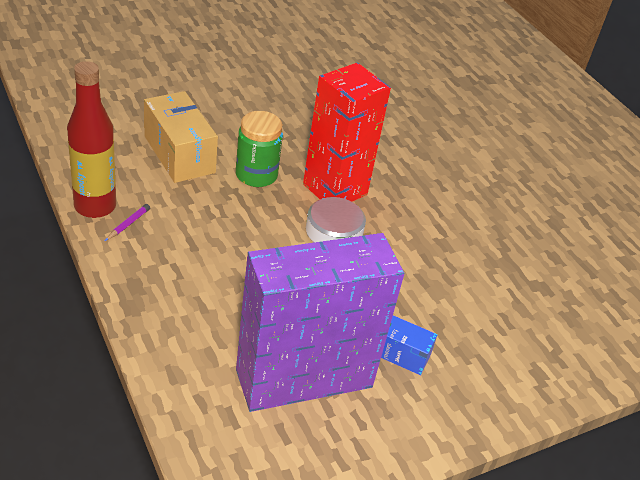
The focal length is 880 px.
Please work out how wide the box seen at 345,132 is. Use a full sentence. The box seen at 345,132 has a width of 0.10 m.
how long is the box seen at 345,132
Use a full sentence. The longest measurement of the box seen at 345,132 is around 0.20 m.
